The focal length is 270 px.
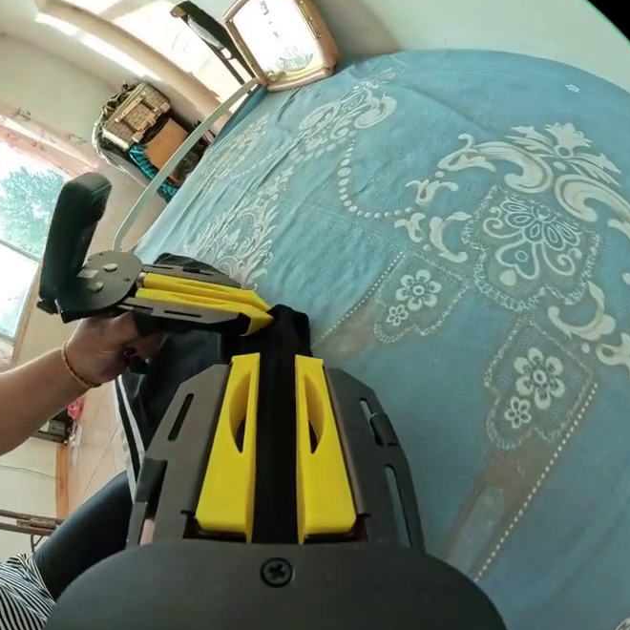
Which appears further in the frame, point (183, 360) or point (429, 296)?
point (183, 360)

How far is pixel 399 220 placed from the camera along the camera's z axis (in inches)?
13.33

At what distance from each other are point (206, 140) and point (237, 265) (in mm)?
2735

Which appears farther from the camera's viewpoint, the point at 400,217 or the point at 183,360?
the point at 183,360

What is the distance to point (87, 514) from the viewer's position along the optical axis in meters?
0.309

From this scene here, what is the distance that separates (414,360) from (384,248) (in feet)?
0.492

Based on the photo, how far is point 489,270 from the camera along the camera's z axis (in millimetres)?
248

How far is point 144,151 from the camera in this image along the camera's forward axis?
7.295ft

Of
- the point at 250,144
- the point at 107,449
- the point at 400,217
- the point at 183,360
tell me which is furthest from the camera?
the point at 107,449

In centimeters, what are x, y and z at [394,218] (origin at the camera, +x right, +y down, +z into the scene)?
(10.6, -13.0, 34.5)

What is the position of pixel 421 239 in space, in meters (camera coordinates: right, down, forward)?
(0.127, -0.093, 0.309)

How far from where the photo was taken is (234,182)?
28.49 inches

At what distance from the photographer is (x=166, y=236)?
33.89 inches

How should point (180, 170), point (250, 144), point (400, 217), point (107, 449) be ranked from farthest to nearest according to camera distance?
point (180, 170)
point (107, 449)
point (250, 144)
point (400, 217)

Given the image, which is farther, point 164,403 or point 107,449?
point 107,449

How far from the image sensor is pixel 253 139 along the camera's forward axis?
32.78 inches

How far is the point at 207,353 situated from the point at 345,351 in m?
0.223

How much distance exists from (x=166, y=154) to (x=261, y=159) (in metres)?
2.583

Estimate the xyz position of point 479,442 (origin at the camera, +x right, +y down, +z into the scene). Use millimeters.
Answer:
(141, 97, 184)

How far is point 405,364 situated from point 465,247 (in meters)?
0.147

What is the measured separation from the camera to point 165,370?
430mm

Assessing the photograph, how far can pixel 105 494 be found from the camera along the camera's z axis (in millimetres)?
341

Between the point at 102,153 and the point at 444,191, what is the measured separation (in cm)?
340.6
